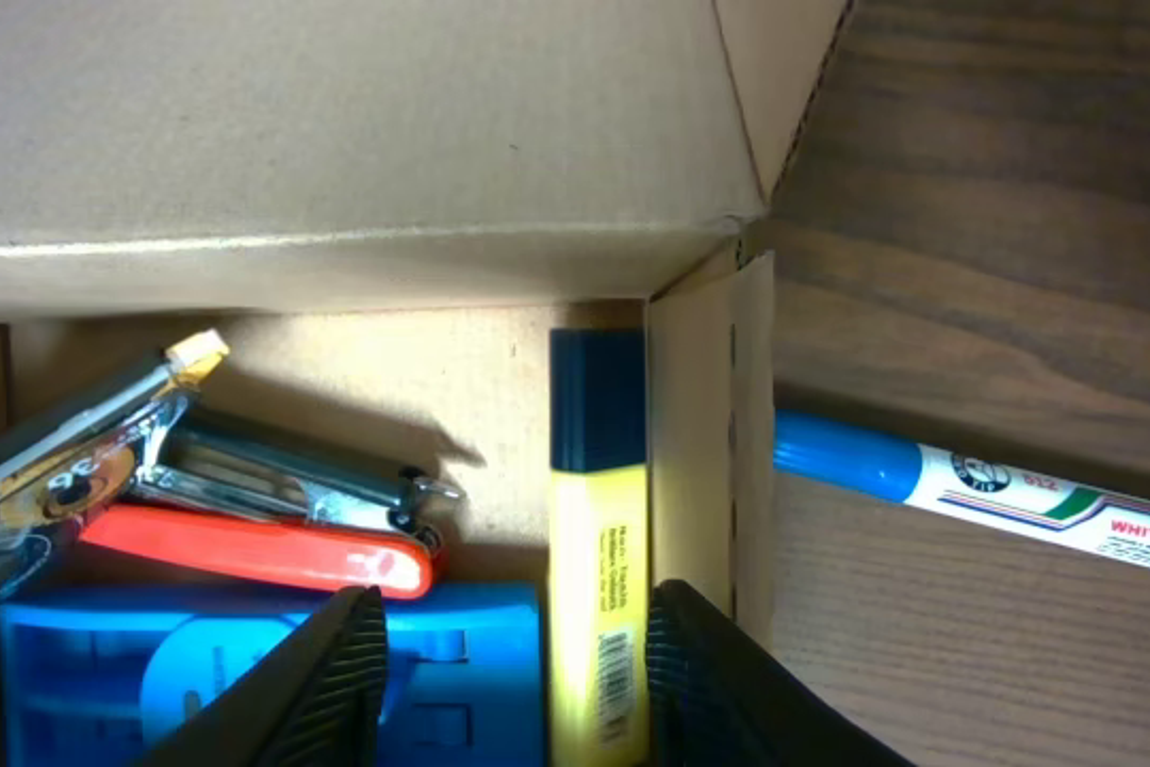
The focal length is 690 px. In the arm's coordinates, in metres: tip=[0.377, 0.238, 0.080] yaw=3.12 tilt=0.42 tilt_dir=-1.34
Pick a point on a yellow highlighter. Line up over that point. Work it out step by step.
Yellow highlighter: pixel (599, 576)
Going straight down, the gripper lands at: (545, 516)
Offset right in the picture ≈ 0.013 m
Offset up in the picture ≈ -0.014 m
Picture right, in the arm's axes = (cos(yaw), sin(yaw)) = (cos(3.12), sin(3.12)) = (-1.000, 0.022)
Picture up, in the arm's axes = (-sin(yaw), cos(yaw)) = (-0.022, -1.000)
Move = offset right · picture right + offset up · picture up = 0.013 · (-1.000, 0.022) + (-0.014) · (-0.022, -1.000) = (-0.013, 0.014) m
Target = tip + move = (0.377, 0.238) + (-0.013, 0.014) = (0.364, 0.252) m
Distance to move = √((-0.013)² + 0.014²) = 0.019 m
Lined up to begin with (within 0.02 m)? 0.019 < 0.02, so yes
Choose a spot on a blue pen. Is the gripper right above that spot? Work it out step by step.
Blue pen: pixel (1125, 529)
Going straight down, the gripper lands at: (545, 516)
Offset right in the picture ≈ 0.132 m
Offset up in the picture ≈ 0.001 m
Picture right, in the arm's axes = (cos(yaw), sin(yaw)) = (cos(3.12), sin(3.12)) = (-1.000, 0.022)
Picture up, in the arm's axes = (-sin(yaw), cos(yaw)) = (-0.022, -1.000)
Move = offset right · picture right + offset up · picture up = 0.132 · (-1.000, 0.022) + 0.001 · (-0.022, -1.000) = (-0.132, 0.002) m
Target = tip + move = (0.377, 0.238) + (-0.132, 0.002) = (0.245, 0.240) m
Distance to move = √((-0.132)² + 0.002²) = 0.132 m
Lined up (within 0.02 m)? 0.132 ≥ 0.02, so no
